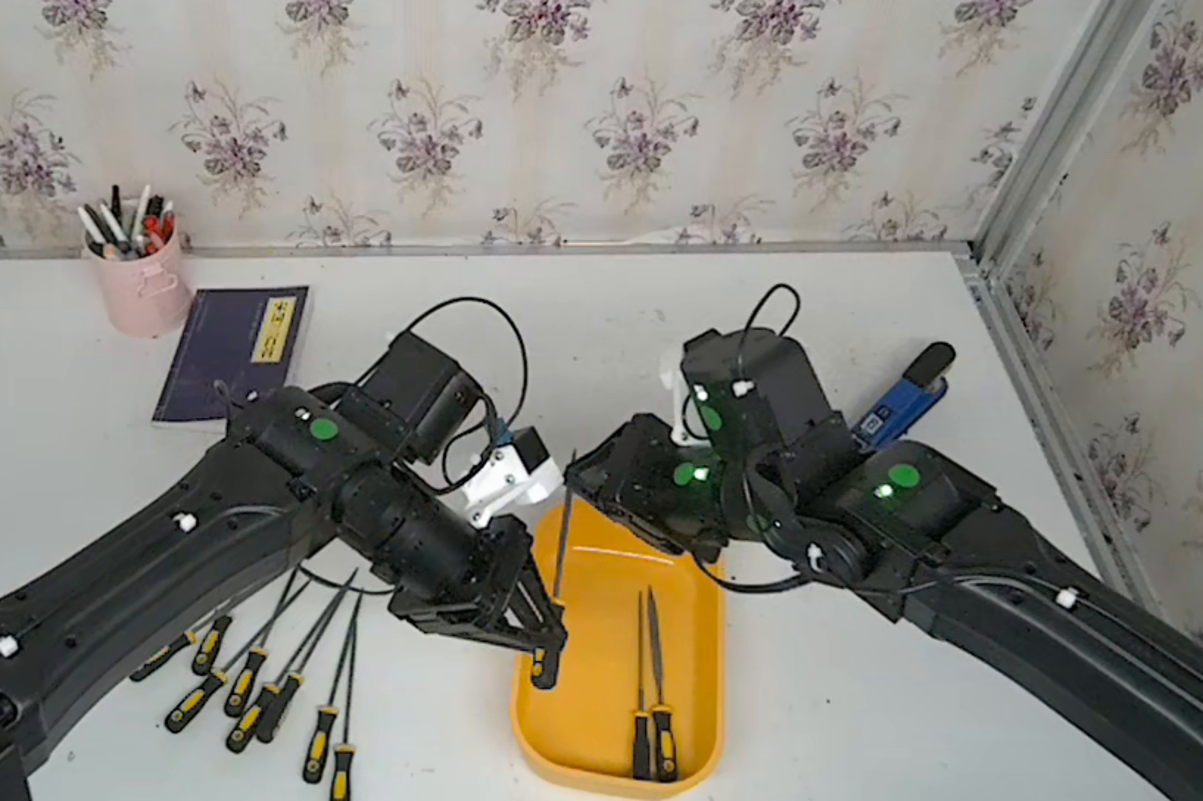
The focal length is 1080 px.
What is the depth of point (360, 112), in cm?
114.0
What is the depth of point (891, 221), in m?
1.27
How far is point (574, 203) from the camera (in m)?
1.24
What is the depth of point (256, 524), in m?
0.53
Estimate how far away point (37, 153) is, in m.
1.17
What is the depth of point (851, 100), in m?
1.14
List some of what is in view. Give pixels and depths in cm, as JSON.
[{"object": "pink pen cup", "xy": [139, 251], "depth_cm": 105.6}, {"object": "dark purple notebook", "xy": [267, 320], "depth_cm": 114.4}]
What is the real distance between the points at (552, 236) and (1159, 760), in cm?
88.4
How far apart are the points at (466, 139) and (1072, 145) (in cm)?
63.7
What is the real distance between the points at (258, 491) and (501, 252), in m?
0.77
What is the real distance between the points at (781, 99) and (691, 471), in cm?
61.2
